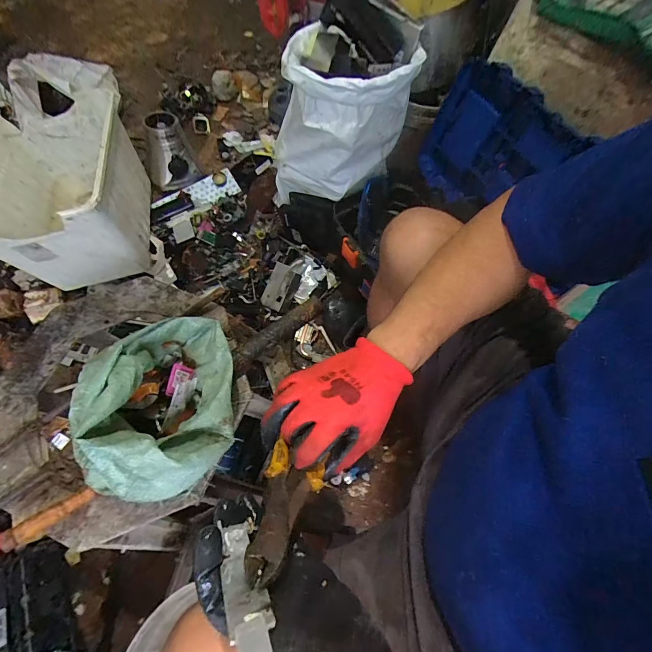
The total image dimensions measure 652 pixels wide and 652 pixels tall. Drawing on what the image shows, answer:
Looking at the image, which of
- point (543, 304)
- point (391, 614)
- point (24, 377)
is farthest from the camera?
point (24, 377)

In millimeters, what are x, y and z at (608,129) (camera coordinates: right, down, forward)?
(498, -347, 618)

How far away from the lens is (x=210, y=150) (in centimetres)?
116.6

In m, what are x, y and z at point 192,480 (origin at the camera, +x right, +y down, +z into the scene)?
(-0.163, 0.188, 0.426)

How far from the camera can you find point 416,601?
352mm

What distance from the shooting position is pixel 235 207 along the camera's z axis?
1.06 meters

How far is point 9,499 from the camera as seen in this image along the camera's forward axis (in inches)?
19.43

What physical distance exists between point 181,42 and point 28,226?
0.93m

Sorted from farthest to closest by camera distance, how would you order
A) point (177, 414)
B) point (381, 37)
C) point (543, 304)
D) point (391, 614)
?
point (381, 37)
point (177, 414)
point (543, 304)
point (391, 614)

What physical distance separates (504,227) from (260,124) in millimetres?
1150

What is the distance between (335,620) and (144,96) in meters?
1.57

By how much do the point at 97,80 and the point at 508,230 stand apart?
1.36 meters

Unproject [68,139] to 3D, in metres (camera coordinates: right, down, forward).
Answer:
(-0.702, -0.509, 0.955)

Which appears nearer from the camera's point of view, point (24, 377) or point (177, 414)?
point (177, 414)

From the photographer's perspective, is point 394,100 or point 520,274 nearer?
point 520,274

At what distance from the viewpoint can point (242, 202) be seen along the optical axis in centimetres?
108.9

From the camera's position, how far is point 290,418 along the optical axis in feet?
1.06

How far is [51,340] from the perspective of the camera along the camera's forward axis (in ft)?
1.94

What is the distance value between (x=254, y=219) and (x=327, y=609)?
977 millimetres

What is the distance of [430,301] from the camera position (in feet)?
1.23

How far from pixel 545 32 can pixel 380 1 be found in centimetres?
32.4

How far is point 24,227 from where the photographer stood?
0.88 metres
